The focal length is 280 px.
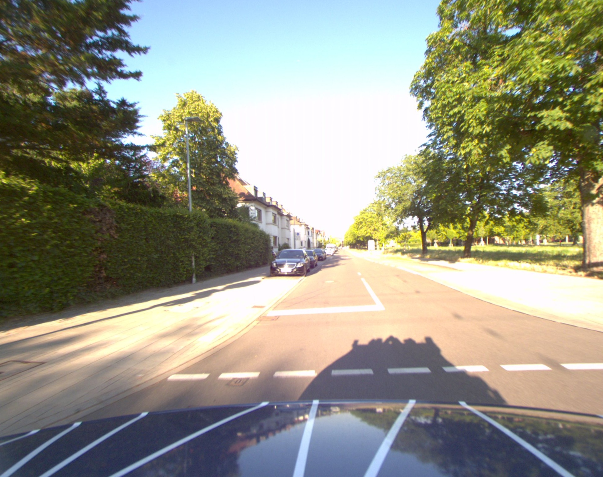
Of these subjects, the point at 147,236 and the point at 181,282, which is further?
the point at 181,282

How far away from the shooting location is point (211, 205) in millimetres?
20078

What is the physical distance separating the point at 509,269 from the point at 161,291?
14974mm

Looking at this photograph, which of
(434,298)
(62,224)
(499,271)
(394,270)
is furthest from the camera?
(394,270)

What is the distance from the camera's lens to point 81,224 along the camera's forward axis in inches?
341

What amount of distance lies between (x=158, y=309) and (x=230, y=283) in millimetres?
5424

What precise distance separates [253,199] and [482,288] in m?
26.1

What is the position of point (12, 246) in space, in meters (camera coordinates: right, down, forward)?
(-5.44, 0.17, 5.71)

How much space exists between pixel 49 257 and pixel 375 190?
28346 millimetres

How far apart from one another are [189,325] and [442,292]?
287 inches

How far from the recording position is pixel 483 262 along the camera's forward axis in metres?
15.8

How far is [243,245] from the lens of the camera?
18104 millimetres

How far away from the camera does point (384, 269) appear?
17533mm

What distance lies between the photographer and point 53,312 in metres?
6.59

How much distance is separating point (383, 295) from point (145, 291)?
25.6ft

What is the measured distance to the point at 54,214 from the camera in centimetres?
652

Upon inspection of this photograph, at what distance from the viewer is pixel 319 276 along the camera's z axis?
1599cm

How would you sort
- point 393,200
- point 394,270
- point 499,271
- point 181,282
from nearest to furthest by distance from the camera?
point 181,282 → point 499,271 → point 394,270 → point 393,200

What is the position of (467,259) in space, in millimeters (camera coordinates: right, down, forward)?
(11204, 1433, 18426)

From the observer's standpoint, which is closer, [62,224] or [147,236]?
[62,224]

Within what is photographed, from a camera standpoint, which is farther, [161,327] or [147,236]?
[147,236]

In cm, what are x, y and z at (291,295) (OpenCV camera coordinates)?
(-33, 213, 1061)

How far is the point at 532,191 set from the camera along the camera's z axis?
15574 millimetres
